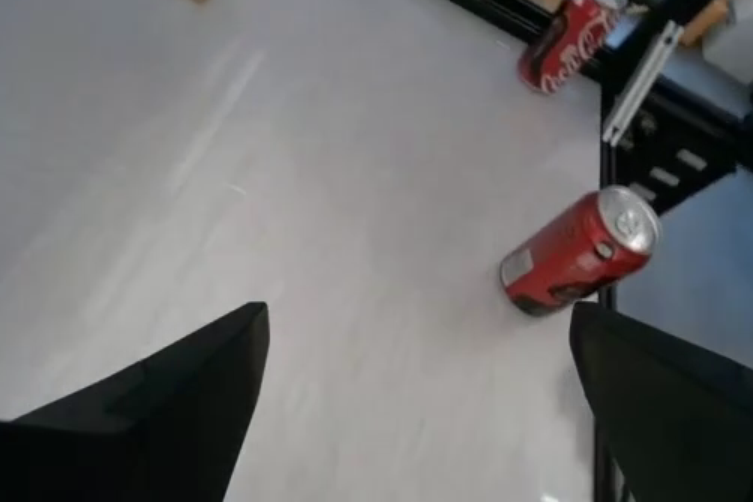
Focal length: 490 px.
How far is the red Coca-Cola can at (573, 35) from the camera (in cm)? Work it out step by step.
True size ≈ 5.8 cm
Endpoints: (552, 19), (594, 51)
Size in pixels = √((594 − 552)² + (51 − 19)²) = 53 px
Depth = focal length × true size / size in pixels = 490 × 5.8 / 53 = 53.6 cm
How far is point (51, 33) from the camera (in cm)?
39.3
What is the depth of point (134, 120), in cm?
38.1
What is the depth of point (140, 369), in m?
0.07
